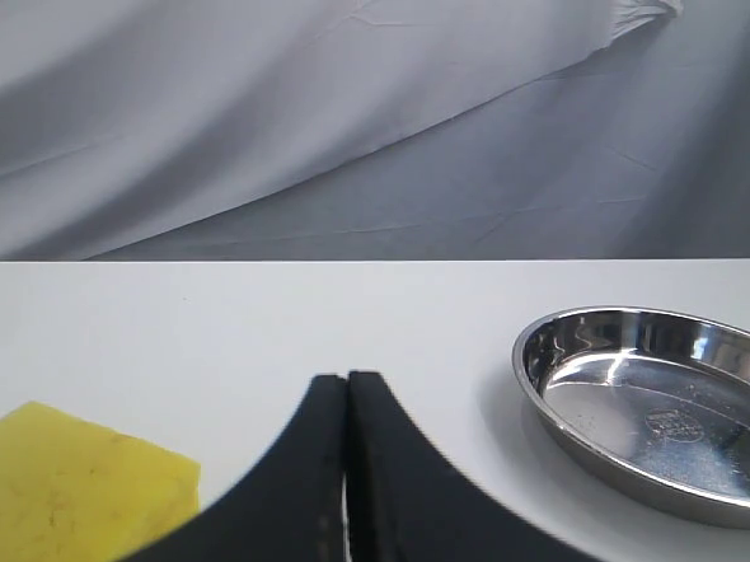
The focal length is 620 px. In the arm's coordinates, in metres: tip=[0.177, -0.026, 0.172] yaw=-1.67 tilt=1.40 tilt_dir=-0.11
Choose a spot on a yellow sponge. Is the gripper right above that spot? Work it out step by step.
Yellow sponge: pixel (43, 510)
Where the gripper would land: below the picture
Error right in the picture ≈ -0.127 m
Error up in the picture ≈ 0.104 m
Picture right, in the arm's axes = (cos(yaw), sin(yaw)) = (cos(-1.67), sin(-1.67)) = (-0.099, -0.995)
Picture up, in the arm's axes = (-sin(yaw), cos(yaw)) = (0.995, -0.099)
Move = error right × picture right + error up × picture up = -0.127 × (-0.099, -0.995) + 0.104 × (0.995, -0.099) = (0.116, 0.116) m
Target = tip + move = (0.177, -0.026) + (0.116, 0.116) = (0.293, 0.090) m
Length of the move = √(0.116² + 0.116²) = 0.164 m
Lined up (within 0.02 m)? 0.164 ≥ 0.02, so no
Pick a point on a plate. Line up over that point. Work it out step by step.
Plate: pixel (650, 406)
Where the gripper would land: below the picture
Error right in the picture ≈ 0.228 m
Error up in the picture ≈ 0.254 m
Picture right, in the arm's axes = (cos(yaw), sin(yaw)) = (cos(-1.67), sin(-1.67)) = (-0.099, -0.995)
Picture up, in the arm's axes = (-sin(yaw), cos(yaw)) = (0.995, -0.099)
Move = error right × picture right + error up × picture up = 0.228 × (-0.099, -0.995) + 0.254 × (0.995, -0.099) = (0.230, -0.252) m
Target = tip + move = (0.177, -0.026) + (0.230, -0.252) = (0.407, -0.278) m
Length of the move = √(0.230² + (-0.252)²) = 0.341 m
Lined up already (within 0.02 m)? 0.341 ≥ 0.02, so no
